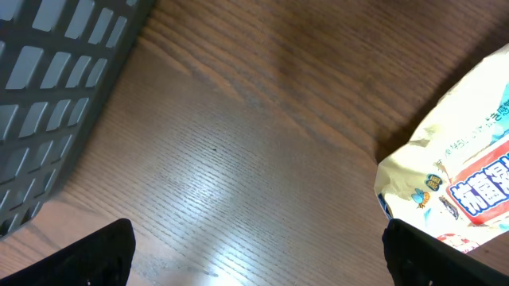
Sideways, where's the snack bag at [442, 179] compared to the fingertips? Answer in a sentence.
The left-right offset of the snack bag with respect to the end effector is 160 mm right.
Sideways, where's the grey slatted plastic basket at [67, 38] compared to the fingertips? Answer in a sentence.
The left-right offset of the grey slatted plastic basket with respect to the end effector is 112 mm left.
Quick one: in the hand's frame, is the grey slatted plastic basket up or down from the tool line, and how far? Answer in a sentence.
To bring the jaws onto the grey slatted plastic basket vertically in the wrist view, the gripper should travel 62 mm up.
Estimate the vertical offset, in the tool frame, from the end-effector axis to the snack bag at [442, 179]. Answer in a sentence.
The TCP, moving up or down in gripper coordinates to center on the snack bag at [442, 179], needs to go 52 mm down.
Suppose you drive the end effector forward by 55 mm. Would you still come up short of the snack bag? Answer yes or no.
yes
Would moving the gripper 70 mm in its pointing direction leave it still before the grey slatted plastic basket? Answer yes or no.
yes
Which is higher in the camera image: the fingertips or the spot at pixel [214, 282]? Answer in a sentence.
The fingertips are higher in the camera image.
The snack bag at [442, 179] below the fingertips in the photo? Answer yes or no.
No.
